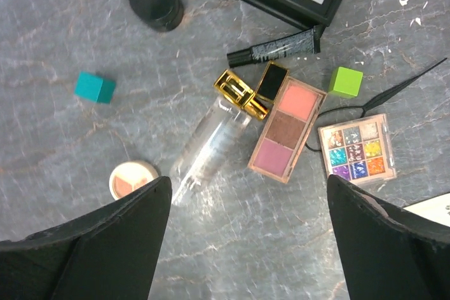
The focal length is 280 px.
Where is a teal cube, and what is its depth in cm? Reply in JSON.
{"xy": [95, 87], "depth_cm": 27.3}
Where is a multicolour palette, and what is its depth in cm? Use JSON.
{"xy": [354, 140], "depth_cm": 29.1}
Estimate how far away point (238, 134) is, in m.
0.27
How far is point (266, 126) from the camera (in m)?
0.29
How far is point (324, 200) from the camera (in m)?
0.30
